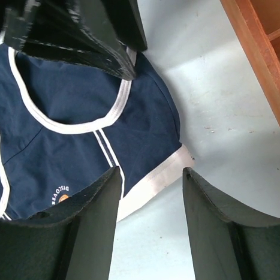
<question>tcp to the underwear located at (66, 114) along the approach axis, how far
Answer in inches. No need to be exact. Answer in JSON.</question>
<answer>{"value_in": 3}</answer>
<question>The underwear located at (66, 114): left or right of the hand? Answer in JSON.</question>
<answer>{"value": "left"}</answer>
